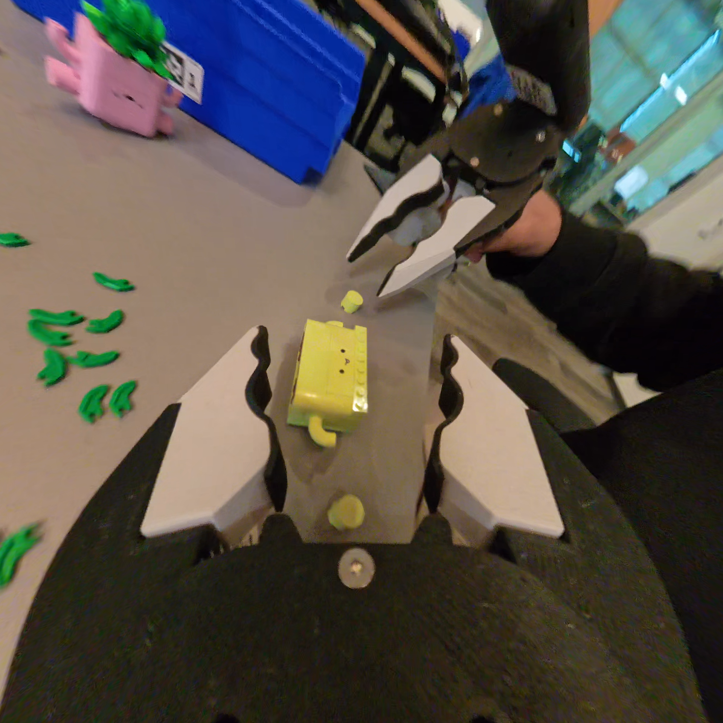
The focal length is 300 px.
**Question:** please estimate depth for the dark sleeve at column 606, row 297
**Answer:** 0.289 metres.

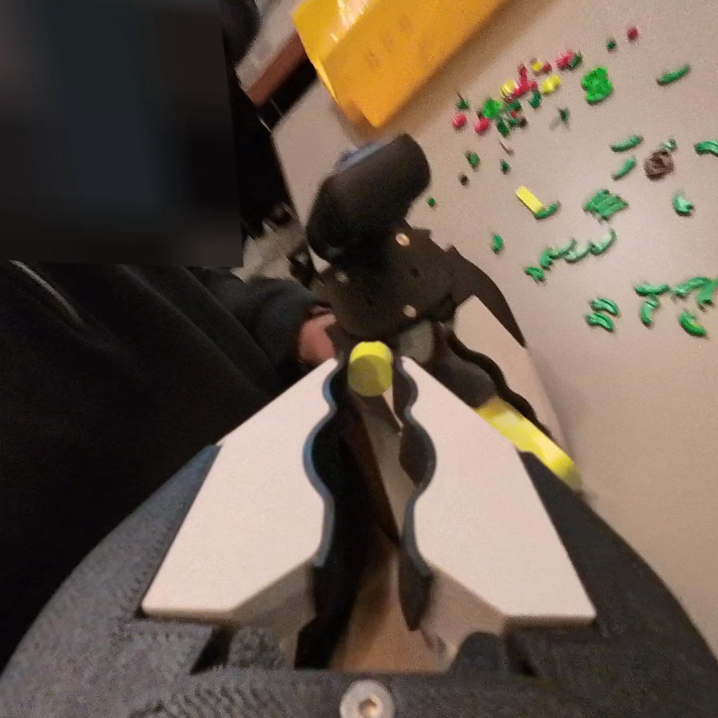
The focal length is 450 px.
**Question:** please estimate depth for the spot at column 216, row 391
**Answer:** 0.330 metres.

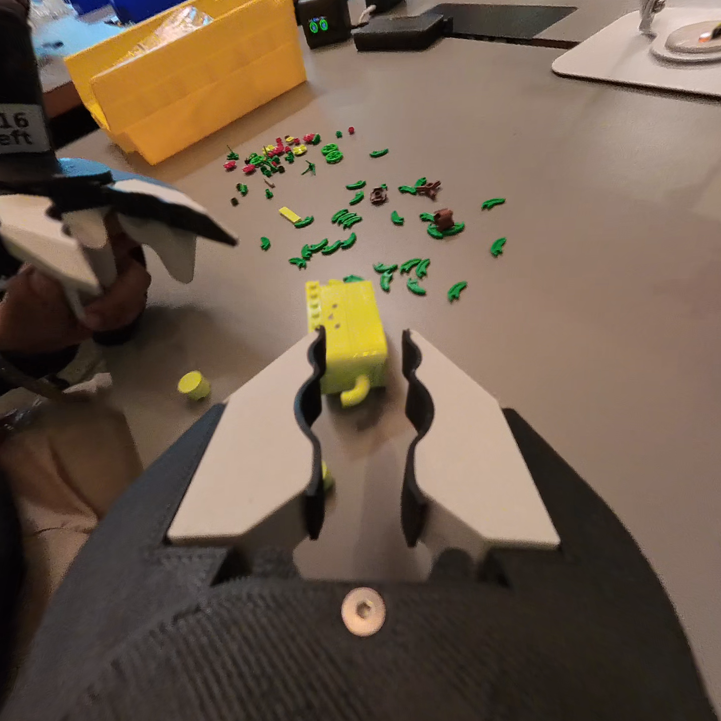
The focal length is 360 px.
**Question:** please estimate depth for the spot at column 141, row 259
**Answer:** 0.289 metres.

